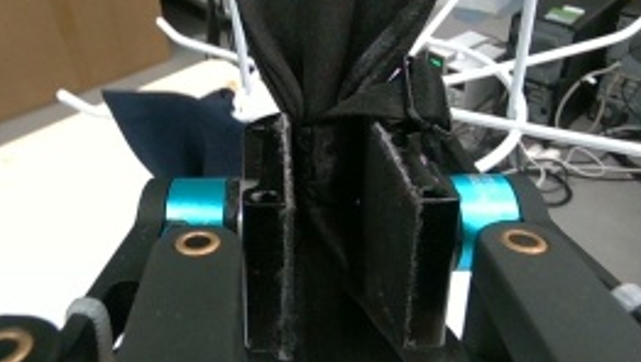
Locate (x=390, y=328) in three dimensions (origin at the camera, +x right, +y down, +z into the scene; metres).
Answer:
(0.011, 0.024, 0.092)

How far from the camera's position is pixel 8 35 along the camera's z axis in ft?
5.43

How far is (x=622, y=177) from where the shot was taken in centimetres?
145.7

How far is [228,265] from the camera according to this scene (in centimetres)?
6.7

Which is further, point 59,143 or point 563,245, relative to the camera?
point 59,143

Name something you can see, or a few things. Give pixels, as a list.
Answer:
- black bow tie [338, 3]

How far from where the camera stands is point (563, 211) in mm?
1372

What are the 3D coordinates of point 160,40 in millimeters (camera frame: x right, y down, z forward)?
(-634, -556, 2015)

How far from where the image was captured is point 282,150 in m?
0.09

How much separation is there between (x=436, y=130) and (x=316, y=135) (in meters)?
0.02

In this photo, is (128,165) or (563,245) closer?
(563,245)

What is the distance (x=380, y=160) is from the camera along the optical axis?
3.63 inches

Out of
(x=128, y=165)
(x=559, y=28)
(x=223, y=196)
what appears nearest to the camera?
(x=223, y=196)

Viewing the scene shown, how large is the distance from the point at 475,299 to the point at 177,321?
42 mm

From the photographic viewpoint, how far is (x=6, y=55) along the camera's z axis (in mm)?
1679

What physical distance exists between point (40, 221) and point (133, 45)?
1.68 metres

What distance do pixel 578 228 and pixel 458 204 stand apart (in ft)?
4.53

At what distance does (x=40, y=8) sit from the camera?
1.68 m
